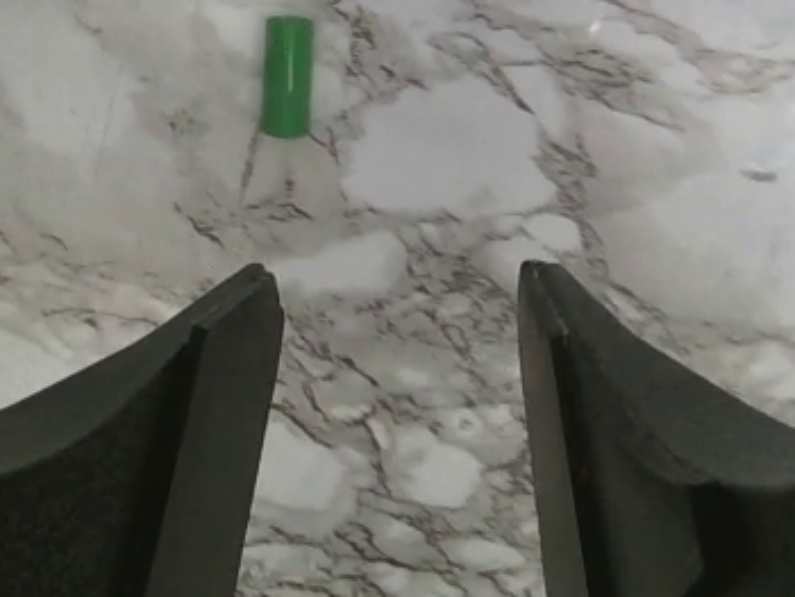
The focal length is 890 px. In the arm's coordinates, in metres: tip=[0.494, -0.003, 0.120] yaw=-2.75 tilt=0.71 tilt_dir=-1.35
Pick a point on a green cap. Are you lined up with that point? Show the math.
Green cap: pixel (287, 32)
Where the gripper would land if lowered vertically: (358, 177)
Error right in the picture ≈ -0.018 m
Error up in the picture ≈ 0.040 m
Picture right, in the arm's axes = (cos(yaw), sin(yaw)) = (cos(-2.75), sin(-2.75)) = (-0.924, -0.382)
Picture up, in the arm's axes = (-sin(yaw), cos(yaw)) = (0.382, -0.924)
Move = error right × picture right + error up × picture up = -0.018 × (-0.924, -0.382) + 0.040 × (0.382, -0.924) = (0.032, -0.030) m
Target = tip + move = (0.494, -0.003) + (0.032, -0.030) = (0.526, -0.033) m
Distance to move = √(0.032² + (-0.030)²) = 0.044 m
Lined up (within 0.02 m)? 0.044 ≥ 0.02, so no
